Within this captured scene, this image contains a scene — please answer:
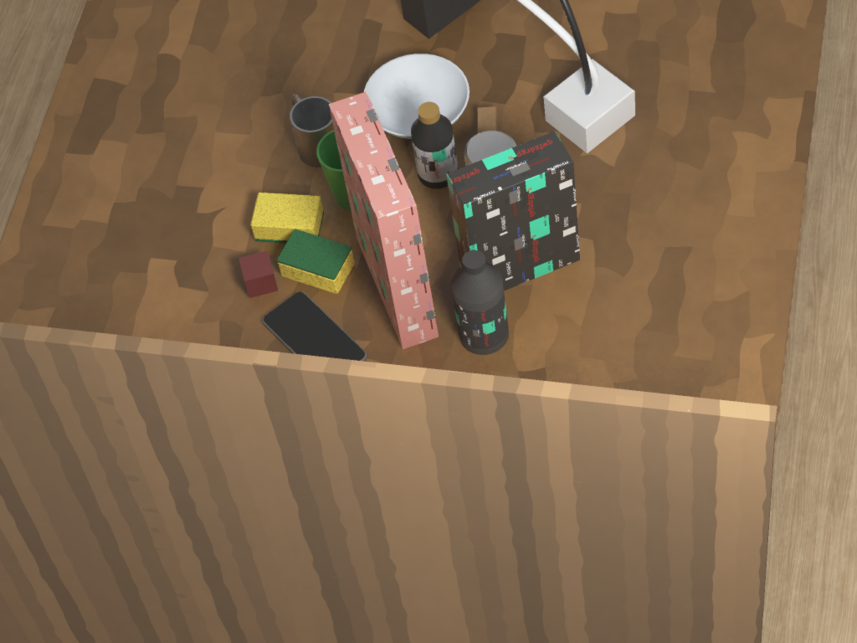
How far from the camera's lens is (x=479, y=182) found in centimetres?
288.2

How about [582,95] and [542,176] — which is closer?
[542,176]

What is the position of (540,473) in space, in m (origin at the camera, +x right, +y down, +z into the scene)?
(0.129, 0.175, 2.539)

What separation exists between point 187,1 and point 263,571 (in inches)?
38.85

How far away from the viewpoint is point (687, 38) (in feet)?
10.750

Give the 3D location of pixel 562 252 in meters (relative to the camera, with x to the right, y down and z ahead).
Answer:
(0.186, -0.095, 3.040)

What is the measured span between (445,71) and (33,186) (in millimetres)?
631

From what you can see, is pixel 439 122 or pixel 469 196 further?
pixel 439 122

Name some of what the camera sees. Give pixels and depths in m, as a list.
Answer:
- bottle [479,305]: 2.901 m
- box [385,219]: 2.775 m

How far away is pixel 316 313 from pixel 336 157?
24.0 cm

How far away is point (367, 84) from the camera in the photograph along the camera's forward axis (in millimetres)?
3234

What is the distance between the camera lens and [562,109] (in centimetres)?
314.9

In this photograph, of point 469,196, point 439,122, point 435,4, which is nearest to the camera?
point 469,196

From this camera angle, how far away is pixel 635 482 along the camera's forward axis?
8.253 feet

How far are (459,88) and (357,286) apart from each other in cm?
36.1

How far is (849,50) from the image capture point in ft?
14.403

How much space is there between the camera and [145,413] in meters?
2.596

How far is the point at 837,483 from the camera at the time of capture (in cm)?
385.4
